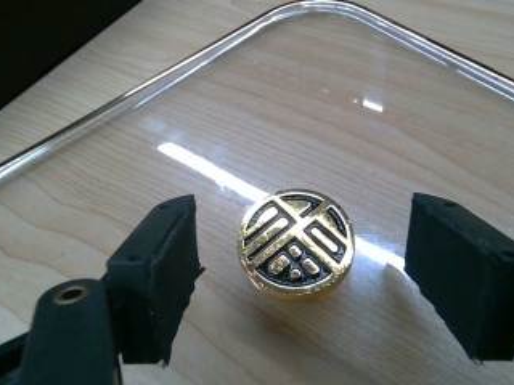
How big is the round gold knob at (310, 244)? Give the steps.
Physical size ≈ 3.3 cm
Edge pixels: (238, 244), (354, 244)
Apparent size = 354 − 238 = 116 px
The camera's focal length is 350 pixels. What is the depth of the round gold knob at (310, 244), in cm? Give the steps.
Distance from the camera = focal length × physical size ÷ apparent size = 350 × 3.3 ÷ 116 = 10.0 cm
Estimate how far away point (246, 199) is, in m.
0.141
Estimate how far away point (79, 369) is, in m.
0.046
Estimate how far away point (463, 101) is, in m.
0.155
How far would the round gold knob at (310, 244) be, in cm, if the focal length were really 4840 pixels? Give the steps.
Distance from the camera = focal length × physical size ÷ apparent size = 4840 × 3.3 ÷ 116 = 137.7 cm
